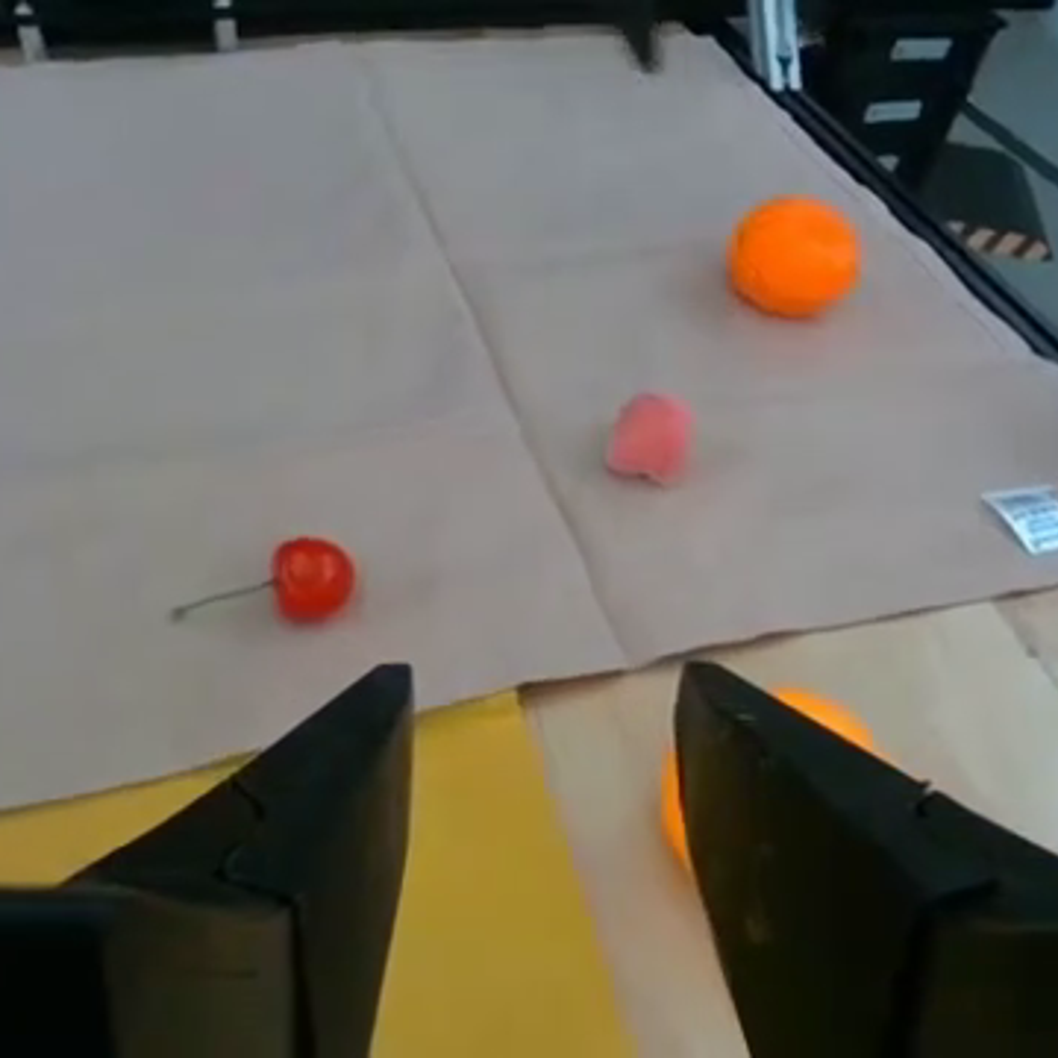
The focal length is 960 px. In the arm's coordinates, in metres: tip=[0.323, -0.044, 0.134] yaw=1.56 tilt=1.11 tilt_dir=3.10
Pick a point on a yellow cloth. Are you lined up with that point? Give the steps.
Yellow cloth: pixel (498, 985)
Going straight down, the gripper lands: below the image
Gap right in the image ≈ 0.006 m
Gap up in the image ≈ 0.016 m
Image right, in the arm's axes = (cos(yaw), sin(yaw)) = (cos(1.56), sin(1.56)) = (0.011, 1.000)
Image up, in the arm's axes = (-sin(yaw), cos(yaw)) = (-1.000, 0.011)
Move = gap right × image right + gap up × image up = 0.006 × (0.011, 1.000) + 0.016 × (-1.000, 0.011) = (-0.016, 0.006) m
New position = tip + move = (0.323, -0.044) + (-0.016, 0.006) = (0.307, -0.038) m
Distance to move = √((-0.016)² + 0.006²) = 0.017 m
Lined up (within 0.02 m)? 0.017 < 0.02, so yes
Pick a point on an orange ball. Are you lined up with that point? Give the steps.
Orange ball: pixel (792, 245)
Going straight down, the gripper lands: below the image
Gap right in the image ≈ 0.131 m
Gap up in the image ≈ 0.293 m
Image right, in the arm's axes = (cos(yaw), sin(yaw)) = (cos(1.56), sin(1.56)) = (0.011, 1.000)
Image up, in the arm's axes = (-sin(yaw), cos(yaw)) = (-1.000, 0.011)
Move = gap right × image right + gap up × image up = 0.131 × (0.011, 1.000) + 0.293 × (-1.000, 0.011) = (-0.292, 0.134) m
New position = tip + move = (0.323, -0.044) + (-0.292, 0.134) = (0.031, 0.090) m
Distance to move = √((-0.292)² + 0.134²) = 0.321 m
Lined up (within 0.02 m)? 0.321 ≥ 0.02, so no
